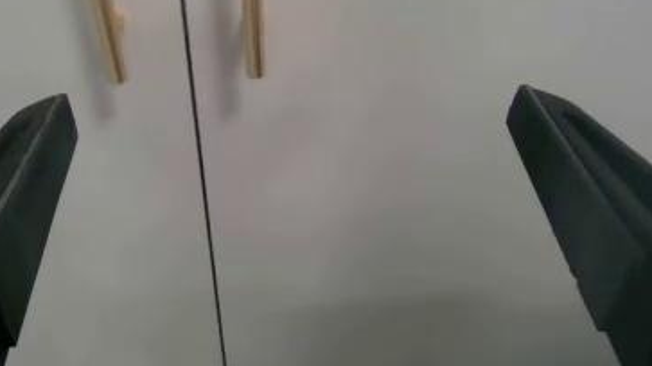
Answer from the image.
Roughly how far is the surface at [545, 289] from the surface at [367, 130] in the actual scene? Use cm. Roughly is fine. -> About 27 centimetres apart.
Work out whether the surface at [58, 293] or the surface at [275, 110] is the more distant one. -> That's the surface at [58, 293].
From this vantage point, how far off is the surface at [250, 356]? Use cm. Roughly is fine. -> About 57 centimetres.
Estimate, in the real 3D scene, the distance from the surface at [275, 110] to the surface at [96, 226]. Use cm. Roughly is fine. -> Somewhere around 16 centimetres.
